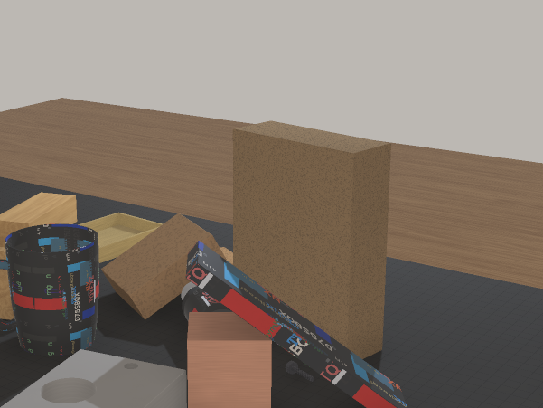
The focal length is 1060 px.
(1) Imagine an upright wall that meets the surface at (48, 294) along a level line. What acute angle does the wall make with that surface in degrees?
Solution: 2°
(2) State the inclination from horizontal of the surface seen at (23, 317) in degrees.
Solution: 84°
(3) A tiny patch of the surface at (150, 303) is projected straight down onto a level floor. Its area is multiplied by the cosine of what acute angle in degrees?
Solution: 90°
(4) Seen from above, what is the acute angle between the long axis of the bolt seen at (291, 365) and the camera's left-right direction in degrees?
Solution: 53°
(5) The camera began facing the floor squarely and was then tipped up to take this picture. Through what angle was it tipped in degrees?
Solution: 74°
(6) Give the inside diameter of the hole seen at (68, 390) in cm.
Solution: 4.6cm
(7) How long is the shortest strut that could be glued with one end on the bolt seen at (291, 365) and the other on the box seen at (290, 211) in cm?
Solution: 4.1cm
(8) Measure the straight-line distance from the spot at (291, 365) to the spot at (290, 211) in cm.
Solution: 14.7cm
